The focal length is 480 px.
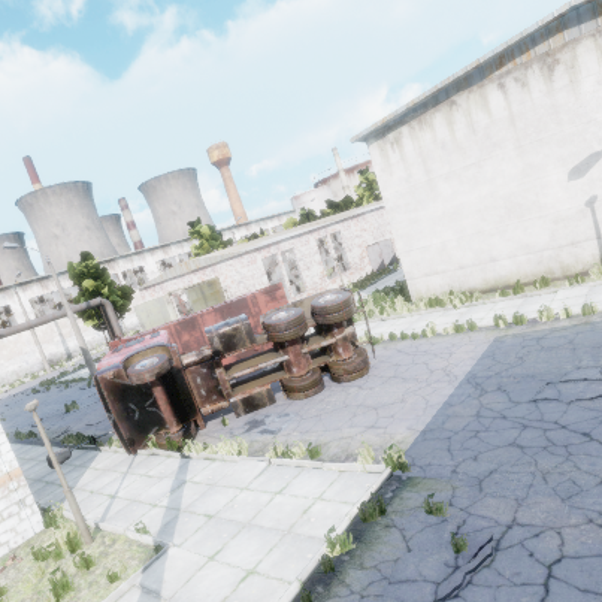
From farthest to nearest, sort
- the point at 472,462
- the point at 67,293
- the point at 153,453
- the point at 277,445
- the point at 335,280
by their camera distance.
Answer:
the point at 67,293, the point at 335,280, the point at 153,453, the point at 277,445, the point at 472,462

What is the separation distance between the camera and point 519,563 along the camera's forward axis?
242 inches

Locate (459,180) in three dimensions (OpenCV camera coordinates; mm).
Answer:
(6321, -4822, 20466)

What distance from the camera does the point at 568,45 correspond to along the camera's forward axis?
1744 centimetres

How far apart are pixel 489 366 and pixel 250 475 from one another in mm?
6867

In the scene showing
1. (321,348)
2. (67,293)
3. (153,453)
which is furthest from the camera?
(67,293)

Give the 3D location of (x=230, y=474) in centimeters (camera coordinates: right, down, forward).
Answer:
(-168, 412, 1096)

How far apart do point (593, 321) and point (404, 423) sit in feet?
22.0

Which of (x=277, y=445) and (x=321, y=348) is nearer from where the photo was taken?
(x=277, y=445)

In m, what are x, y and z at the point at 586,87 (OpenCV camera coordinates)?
(9.44, -7.06, 17.48)

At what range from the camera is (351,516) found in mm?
7955

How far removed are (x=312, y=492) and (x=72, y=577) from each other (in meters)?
4.72

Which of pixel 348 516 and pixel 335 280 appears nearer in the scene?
pixel 348 516

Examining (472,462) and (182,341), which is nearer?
(472,462)

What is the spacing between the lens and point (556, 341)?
525 inches

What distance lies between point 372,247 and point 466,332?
24048 millimetres

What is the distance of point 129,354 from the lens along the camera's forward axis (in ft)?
47.6

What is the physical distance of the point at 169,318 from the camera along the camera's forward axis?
3482 cm

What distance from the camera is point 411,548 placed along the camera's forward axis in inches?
271

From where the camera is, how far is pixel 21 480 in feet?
35.7

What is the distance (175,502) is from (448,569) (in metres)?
6.41

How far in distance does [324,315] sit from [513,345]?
5304mm

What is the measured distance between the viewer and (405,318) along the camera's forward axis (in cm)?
2116
